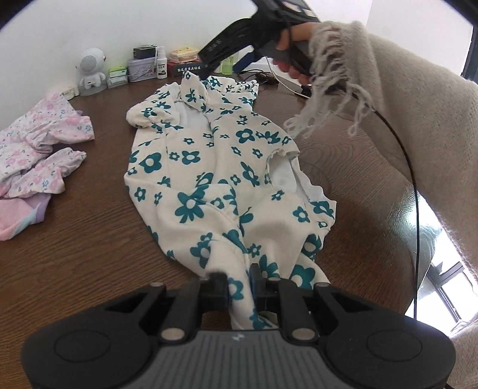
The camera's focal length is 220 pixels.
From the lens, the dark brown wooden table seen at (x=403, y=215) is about 26.3 centimetres away.
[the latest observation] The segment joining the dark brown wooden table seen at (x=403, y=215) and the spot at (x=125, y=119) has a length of 48.3 centimetres.
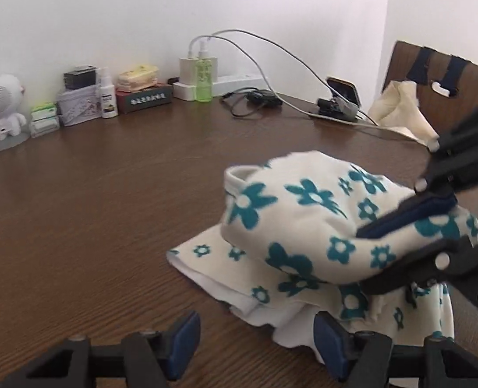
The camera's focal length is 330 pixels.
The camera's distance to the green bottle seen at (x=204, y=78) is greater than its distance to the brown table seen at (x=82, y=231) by 35.6 centimetres.
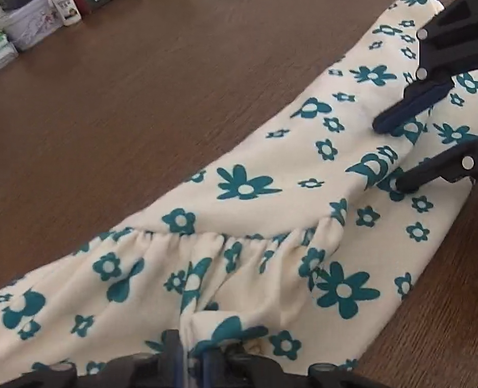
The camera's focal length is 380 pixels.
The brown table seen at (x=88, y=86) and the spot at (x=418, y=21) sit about 32.8 centimetres from each other.
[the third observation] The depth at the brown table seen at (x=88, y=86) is 35.7 centimetres.
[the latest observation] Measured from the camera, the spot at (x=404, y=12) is 31.5 centimetres away.
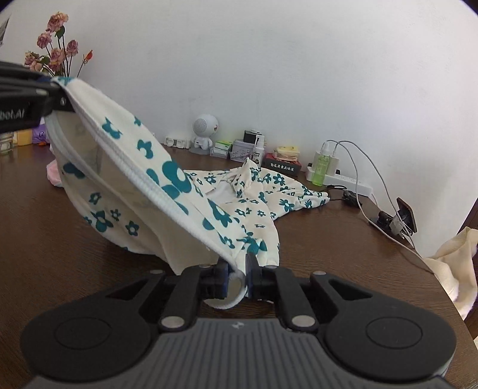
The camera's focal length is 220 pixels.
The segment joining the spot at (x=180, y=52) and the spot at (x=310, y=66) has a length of 45.0 centimetres.
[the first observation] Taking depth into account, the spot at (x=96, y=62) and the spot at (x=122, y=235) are 50.8 centimetres apart.
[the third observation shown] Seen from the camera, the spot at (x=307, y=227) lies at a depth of 16.5 centimetres.
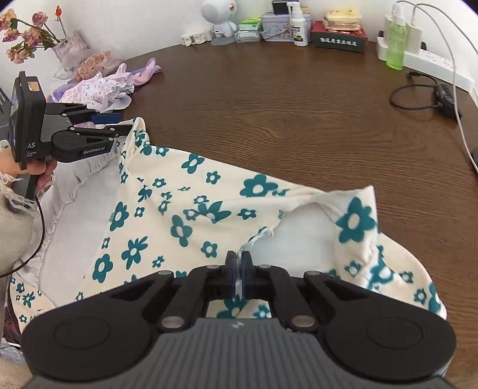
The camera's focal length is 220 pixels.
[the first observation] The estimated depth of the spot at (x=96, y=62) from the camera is 36.8 centimetres.
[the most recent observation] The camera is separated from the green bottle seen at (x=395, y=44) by 23.1 centimetres.
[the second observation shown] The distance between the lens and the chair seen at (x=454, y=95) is 73.6 centimetres.
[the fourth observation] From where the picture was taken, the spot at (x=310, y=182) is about 61.4 centimetres away.
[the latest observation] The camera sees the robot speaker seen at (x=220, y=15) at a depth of 36.4 centimetres.
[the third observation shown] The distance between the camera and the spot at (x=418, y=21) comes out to 30.2 centimetres.
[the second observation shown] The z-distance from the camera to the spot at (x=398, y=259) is 13.6 centimetres.
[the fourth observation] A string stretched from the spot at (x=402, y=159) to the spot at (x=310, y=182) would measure 41.2 centimetres.
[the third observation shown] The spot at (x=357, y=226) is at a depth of 20.2 centimetres.
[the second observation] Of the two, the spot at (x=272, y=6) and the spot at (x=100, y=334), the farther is the spot at (x=272, y=6).
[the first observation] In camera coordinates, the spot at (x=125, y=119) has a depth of 33.0 centimetres.
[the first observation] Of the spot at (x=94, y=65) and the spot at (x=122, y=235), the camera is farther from the spot at (x=94, y=65).
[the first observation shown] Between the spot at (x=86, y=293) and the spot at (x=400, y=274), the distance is 31.8 centimetres.
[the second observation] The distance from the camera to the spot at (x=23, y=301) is 19.0 centimetres.
